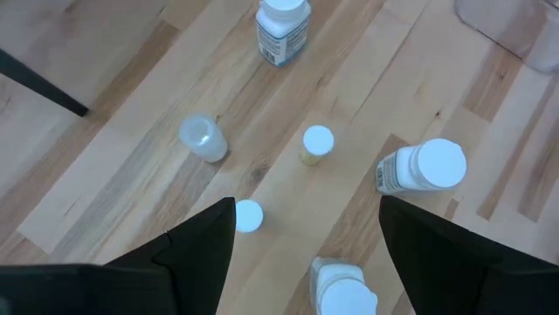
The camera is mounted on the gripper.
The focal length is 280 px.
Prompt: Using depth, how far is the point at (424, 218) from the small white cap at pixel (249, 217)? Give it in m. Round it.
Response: 0.16 m.

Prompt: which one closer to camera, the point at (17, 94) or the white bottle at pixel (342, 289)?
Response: The white bottle at pixel (342, 289).

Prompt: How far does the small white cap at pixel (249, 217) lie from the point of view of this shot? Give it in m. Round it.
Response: 0.23 m.

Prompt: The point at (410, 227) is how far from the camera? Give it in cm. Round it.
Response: 8 cm.

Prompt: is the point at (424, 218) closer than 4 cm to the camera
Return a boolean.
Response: False

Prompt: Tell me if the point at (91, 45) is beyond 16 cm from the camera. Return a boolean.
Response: True

